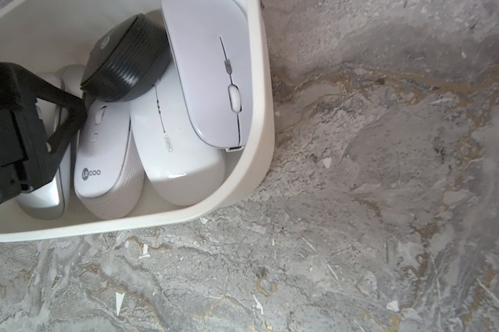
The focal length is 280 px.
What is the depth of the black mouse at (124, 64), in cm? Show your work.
Actual size ≈ 6.1 cm
Opposite edges: (98, 99), (156, 24)
Apparent size = √((156 - 98)² + (99 - 24)²) = 95 px
Distance = focal length × actual size / apparent size = 280 × 6.1 / 95 = 18.0 cm
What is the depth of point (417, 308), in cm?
15.4
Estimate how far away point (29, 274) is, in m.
0.29
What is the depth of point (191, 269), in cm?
21.2
